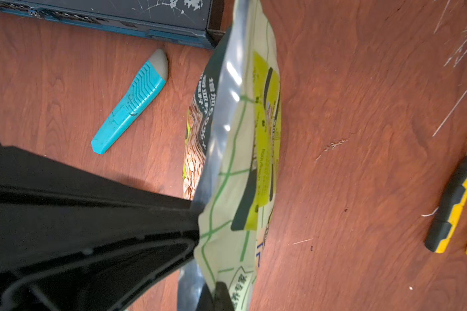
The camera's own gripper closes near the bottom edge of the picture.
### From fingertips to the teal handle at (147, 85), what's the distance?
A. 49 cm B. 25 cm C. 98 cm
B

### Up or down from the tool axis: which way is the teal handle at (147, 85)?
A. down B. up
B

